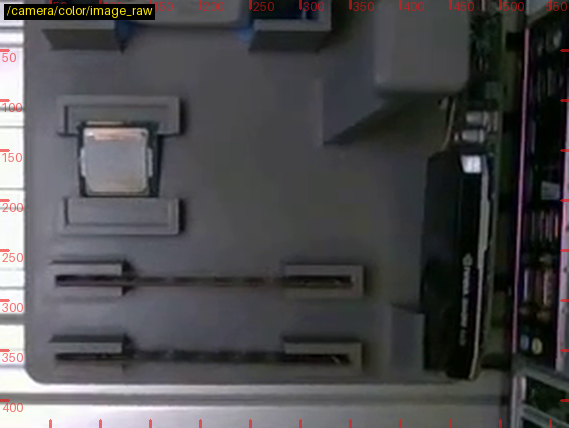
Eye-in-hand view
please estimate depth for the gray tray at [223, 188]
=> About 36.8cm.
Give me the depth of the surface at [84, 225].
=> About 34.9cm.
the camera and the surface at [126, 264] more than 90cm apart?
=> No.
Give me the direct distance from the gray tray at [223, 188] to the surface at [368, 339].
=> About 10.2cm.
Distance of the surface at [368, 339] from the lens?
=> About 37.7cm.
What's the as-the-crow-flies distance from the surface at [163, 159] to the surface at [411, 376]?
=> About 16.1cm.
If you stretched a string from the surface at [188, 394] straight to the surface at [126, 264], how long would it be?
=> About 7.2cm.
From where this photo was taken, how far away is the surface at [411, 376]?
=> About 38.1cm.
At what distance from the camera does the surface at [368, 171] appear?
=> About 37.8cm.
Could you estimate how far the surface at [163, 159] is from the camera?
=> About 36.5cm.
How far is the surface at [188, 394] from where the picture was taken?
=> About 37.0cm.
